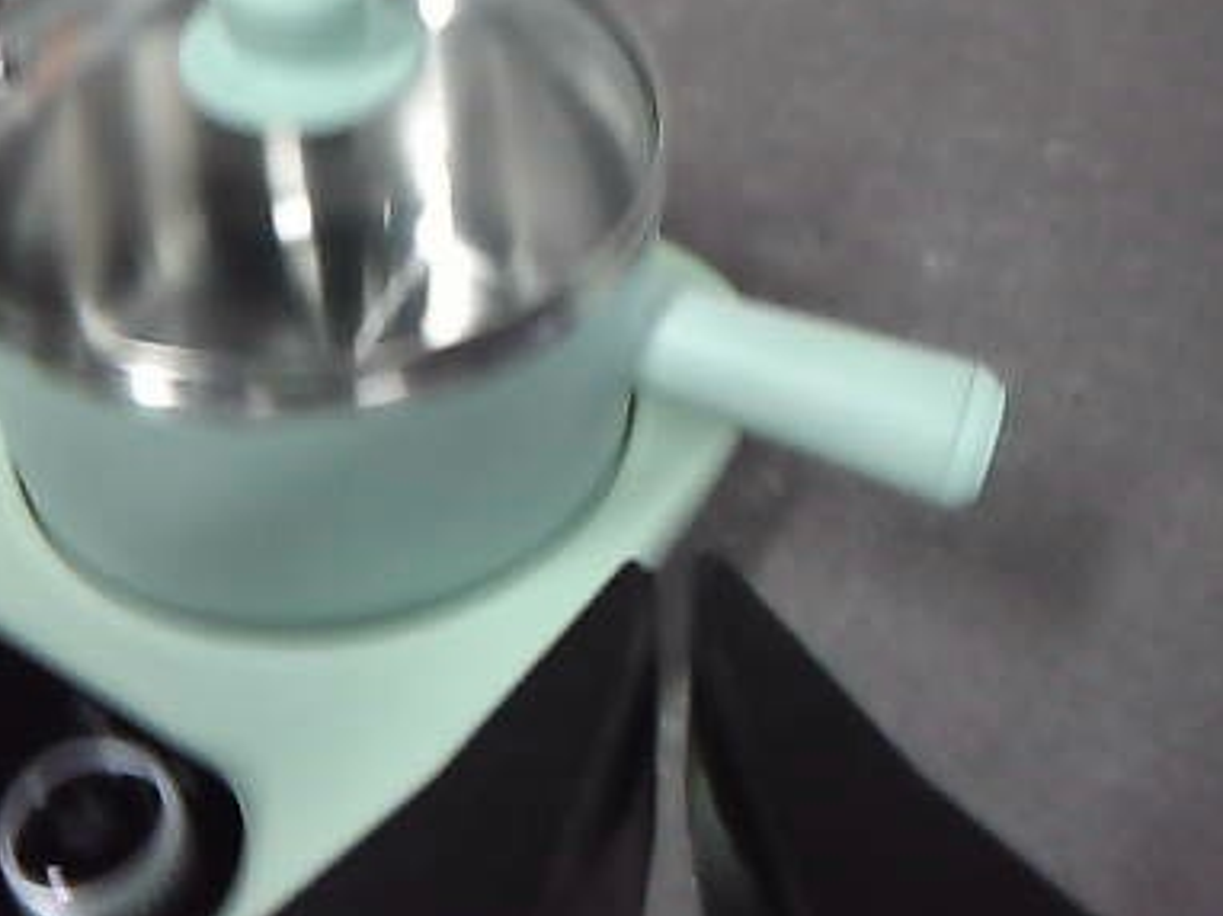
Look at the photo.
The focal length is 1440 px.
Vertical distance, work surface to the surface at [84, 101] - 13.2 centimeters
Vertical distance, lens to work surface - 35.1 centimeters
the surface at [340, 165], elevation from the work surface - 13.8 centimeters
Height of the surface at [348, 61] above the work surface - 16.5 centimeters
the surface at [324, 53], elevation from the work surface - 16.8 centimeters
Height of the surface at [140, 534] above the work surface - 8.8 centimeters
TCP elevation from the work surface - 24.3 centimeters
